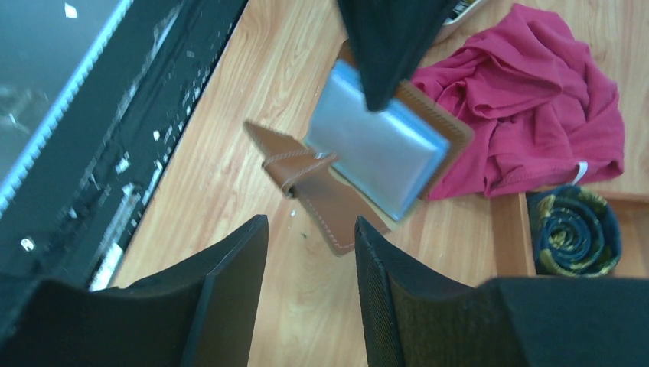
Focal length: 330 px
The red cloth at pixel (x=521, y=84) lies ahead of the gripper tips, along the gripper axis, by 0.22 m.
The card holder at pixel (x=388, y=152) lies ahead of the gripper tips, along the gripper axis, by 0.06 m.
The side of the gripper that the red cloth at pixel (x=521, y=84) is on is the right.
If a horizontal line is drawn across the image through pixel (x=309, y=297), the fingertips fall above it.
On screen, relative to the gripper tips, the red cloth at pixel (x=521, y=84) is higher.
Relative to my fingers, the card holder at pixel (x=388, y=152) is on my right.
